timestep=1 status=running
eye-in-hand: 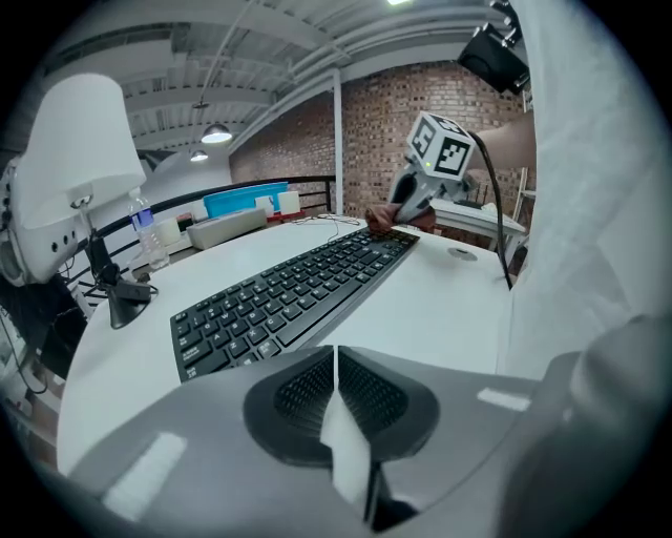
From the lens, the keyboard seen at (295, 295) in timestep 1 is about 0.17 meters away.
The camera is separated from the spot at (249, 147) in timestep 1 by 3.41 meters.
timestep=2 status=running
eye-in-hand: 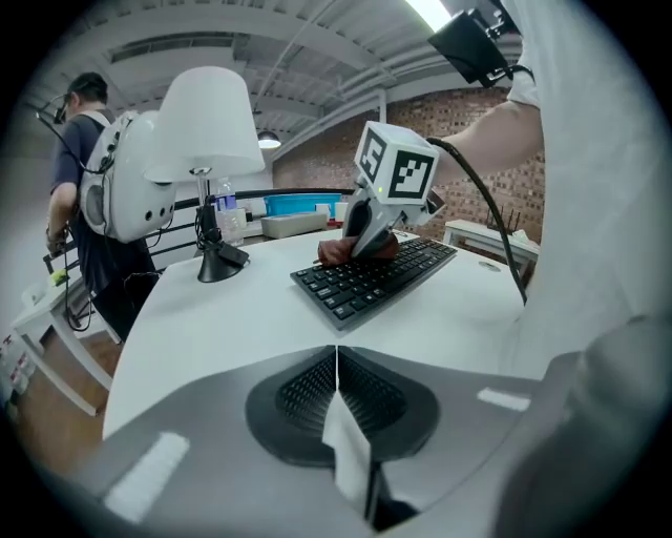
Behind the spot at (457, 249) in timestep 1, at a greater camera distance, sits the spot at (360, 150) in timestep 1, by 1.51 meters.
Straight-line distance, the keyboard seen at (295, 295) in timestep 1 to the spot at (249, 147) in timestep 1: 5.25 meters.
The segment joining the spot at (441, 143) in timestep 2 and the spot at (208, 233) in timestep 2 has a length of 0.39 meters.
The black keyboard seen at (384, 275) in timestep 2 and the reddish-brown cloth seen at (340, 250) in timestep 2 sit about 0.08 meters from each other.
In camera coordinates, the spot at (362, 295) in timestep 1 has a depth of 0.18 meters.
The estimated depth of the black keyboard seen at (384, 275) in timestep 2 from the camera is 0.24 meters.
